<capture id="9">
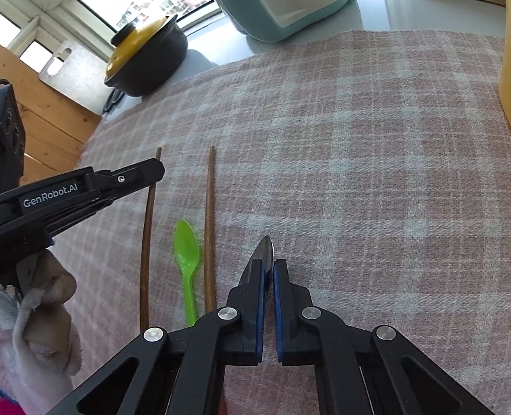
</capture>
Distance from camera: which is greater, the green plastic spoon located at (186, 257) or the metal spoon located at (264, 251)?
the green plastic spoon
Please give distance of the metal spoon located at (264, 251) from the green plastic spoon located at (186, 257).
approximately 7 cm
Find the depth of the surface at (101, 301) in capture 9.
approximately 22 cm
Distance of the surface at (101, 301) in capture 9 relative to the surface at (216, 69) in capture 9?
approximately 31 cm
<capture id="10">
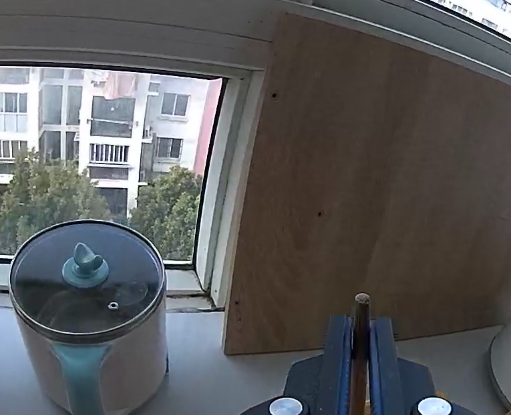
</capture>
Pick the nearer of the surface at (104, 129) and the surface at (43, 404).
the surface at (43, 404)
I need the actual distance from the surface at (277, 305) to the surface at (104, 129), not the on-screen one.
approximately 31 cm
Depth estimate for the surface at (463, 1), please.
approximately 48 cm
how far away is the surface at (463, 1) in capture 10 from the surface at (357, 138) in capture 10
approximately 29 cm
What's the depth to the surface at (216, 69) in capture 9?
approximately 26 cm
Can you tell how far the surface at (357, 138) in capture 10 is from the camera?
approximately 43 cm
